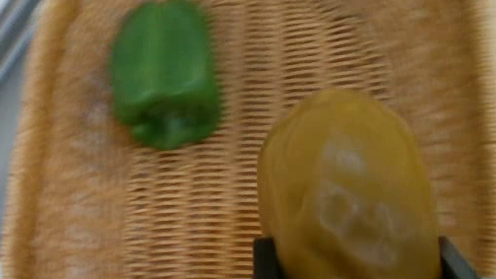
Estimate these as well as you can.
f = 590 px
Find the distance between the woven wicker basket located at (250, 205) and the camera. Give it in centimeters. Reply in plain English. Along the camera's viewing axis, the woven wicker basket located at (250, 205) is 37.0 centimeters out.
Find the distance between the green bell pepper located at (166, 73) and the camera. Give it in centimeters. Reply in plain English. Along the camera's viewing axis, the green bell pepper located at (166, 73) is 33.6 centimeters out.
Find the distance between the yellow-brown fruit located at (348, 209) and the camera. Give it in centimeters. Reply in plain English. Along the camera's viewing axis, the yellow-brown fruit located at (348, 209) is 15.3 centimeters out.
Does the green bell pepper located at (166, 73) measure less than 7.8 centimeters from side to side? Yes
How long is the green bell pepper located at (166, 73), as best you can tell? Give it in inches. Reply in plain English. The overall length of the green bell pepper located at (166, 73) works out to 3.6 inches.
